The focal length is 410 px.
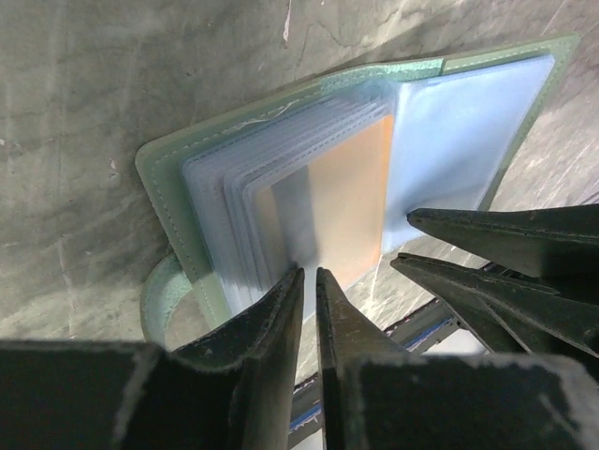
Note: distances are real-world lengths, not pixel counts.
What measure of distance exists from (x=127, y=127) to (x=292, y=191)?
0.149 ft

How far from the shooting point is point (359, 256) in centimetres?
17.3

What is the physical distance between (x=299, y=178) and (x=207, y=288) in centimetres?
6.0

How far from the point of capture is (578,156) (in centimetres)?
35.3

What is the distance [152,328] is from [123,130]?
0.255 ft

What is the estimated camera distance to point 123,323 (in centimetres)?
14.2

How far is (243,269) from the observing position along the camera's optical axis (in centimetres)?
13.6

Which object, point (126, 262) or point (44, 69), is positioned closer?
point (44, 69)

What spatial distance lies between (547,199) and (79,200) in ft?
1.34

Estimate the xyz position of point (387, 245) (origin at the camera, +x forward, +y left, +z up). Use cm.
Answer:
(19.0, -4.2, -1.0)

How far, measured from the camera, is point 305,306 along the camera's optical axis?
0.17 metres

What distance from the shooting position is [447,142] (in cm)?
15.2

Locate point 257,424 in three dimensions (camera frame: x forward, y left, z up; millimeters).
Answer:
(71, 7, -35)

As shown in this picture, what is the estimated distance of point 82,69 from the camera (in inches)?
3.43

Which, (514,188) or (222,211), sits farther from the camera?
(514,188)

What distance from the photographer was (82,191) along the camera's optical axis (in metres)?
0.10

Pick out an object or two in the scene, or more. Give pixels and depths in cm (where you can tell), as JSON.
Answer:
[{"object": "tan-orange card", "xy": [347, 197], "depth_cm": 13.8}, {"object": "clear sleeves", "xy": [225, 206]}]

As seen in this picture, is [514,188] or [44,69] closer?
[44,69]
